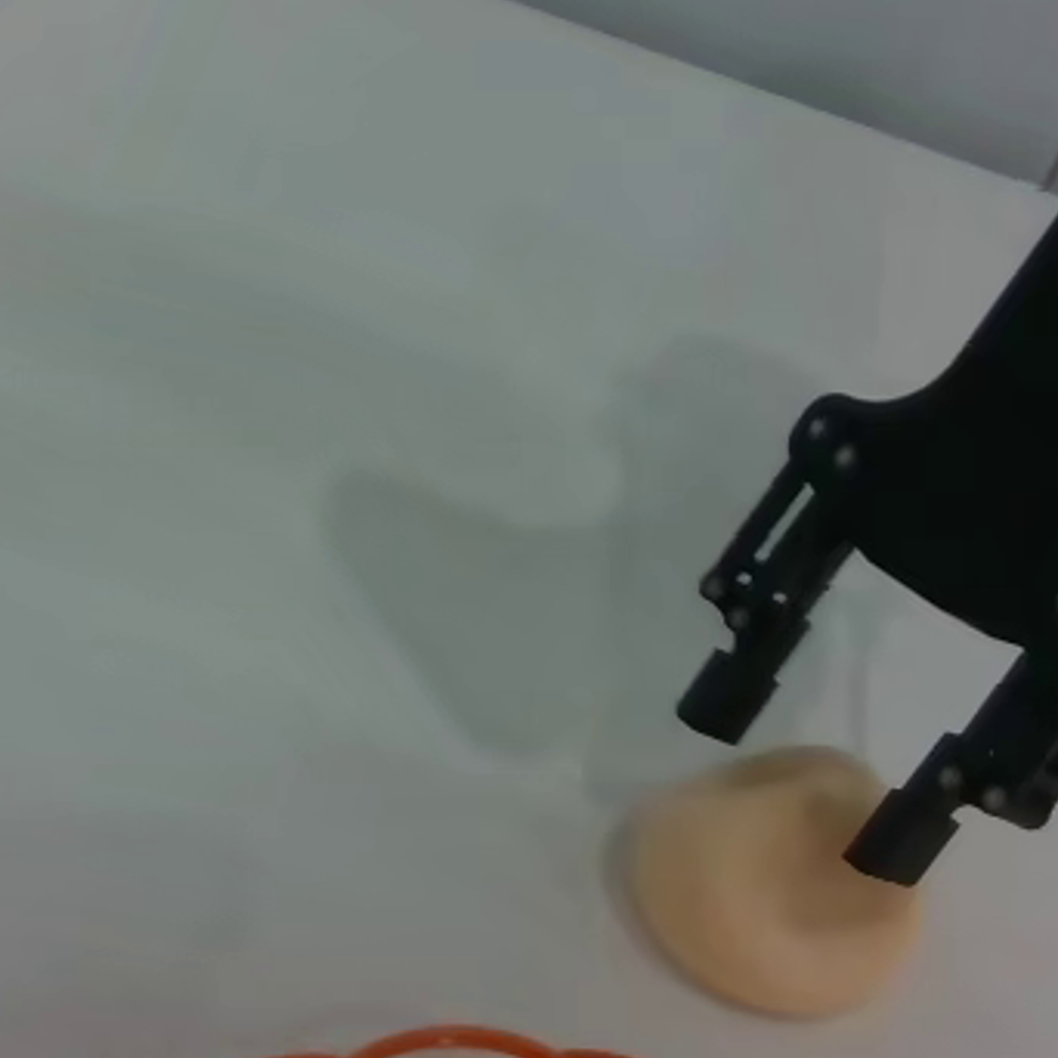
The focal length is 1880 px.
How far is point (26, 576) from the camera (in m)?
0.459
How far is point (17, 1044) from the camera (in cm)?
35.8
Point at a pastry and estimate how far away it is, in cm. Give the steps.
Location: (771, 877)
Opposite edges: (720, 768), (818, 1019)
Apparent size = sqrt((818 - 720)^2 + (1019 - 768)^2) = 269 px
Real size: about 5.6 cm
Distance = focal length * real size / apparent size = 1880 * 5.6 / 269 = 39.1 cm
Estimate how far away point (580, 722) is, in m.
0.464
